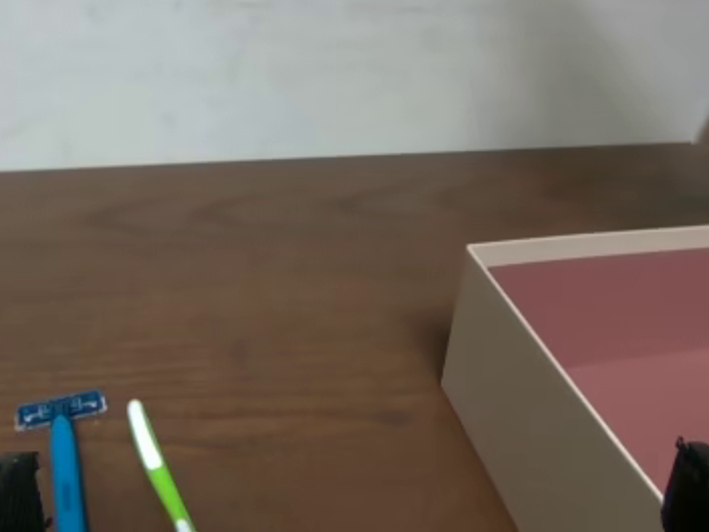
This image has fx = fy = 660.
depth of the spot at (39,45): 51.5 cm
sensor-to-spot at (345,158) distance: 63.7 cm
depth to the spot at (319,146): 62.9 cm
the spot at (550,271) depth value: 33.8 cm
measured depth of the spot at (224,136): 59.8 cm
